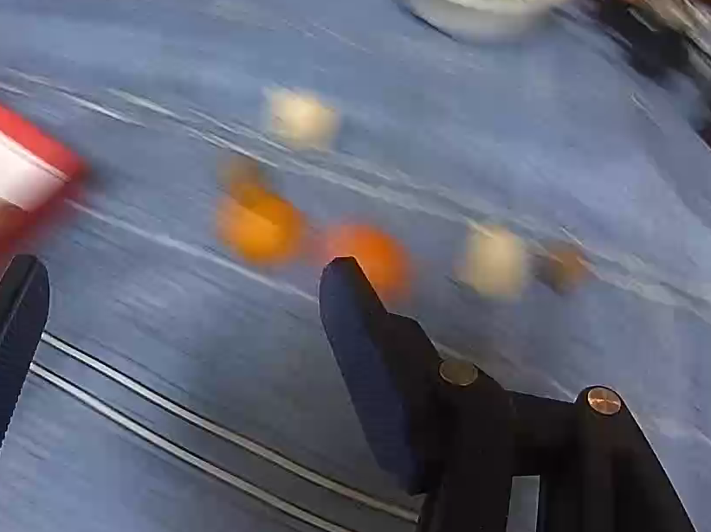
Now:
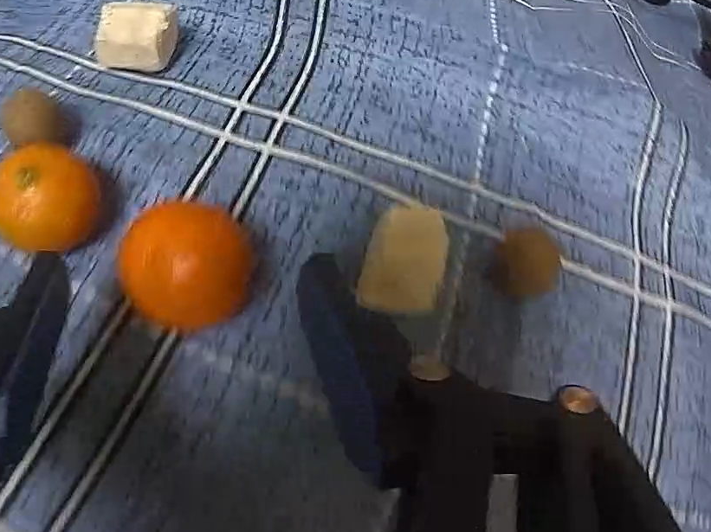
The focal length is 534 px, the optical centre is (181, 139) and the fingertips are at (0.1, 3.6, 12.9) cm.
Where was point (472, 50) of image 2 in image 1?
[526, 131]
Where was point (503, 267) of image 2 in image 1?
[551, 269]
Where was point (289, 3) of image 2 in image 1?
[398, 96]
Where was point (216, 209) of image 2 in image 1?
[380, 226]
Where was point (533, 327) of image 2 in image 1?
[573, 311]
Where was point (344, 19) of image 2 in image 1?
[436, 109]
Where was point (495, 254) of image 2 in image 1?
[546, 261]
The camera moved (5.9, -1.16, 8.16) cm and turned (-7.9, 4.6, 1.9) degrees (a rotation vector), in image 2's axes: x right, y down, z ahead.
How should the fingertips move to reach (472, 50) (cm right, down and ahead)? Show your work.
In image 1: (526, 131)
Lens distortion: too large to triangulate
Depth by eye ~ 17.4 cm
Right of the camera ~ 10.7 cm
Down from the camera ~ -3.3 cm
Offset = (right, down, depth) - fingertips = (10.7, -3.3, 17.4) - (0.1, 3.6, 12.9) = (10.6, -6.9, 4.5) cm
Between the fingers? no
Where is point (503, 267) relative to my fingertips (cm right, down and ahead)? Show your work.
In image 1: (551, 269)
Lens distortion: too large to triangulate
Depth by eye ~ 12.7 cm
Right of the camera ~ 9.1 cm
Down from the camera ~ 3.6 cm
Offset = (right, down, depth) - fingertips = (9.1, 3.6, 12.7) - (0.1, 3.6, 12.9) = (9.0, 0.0, -0.2) cm
Between the fingers? no
